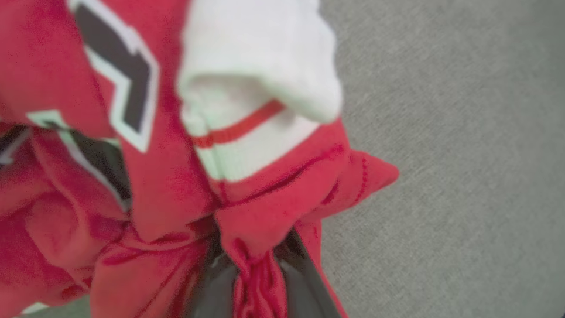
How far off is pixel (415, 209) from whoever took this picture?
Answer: 17.4 centimetres
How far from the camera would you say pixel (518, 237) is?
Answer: 19.7 centimetres
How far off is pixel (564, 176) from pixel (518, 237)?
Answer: 6.8 centimetres
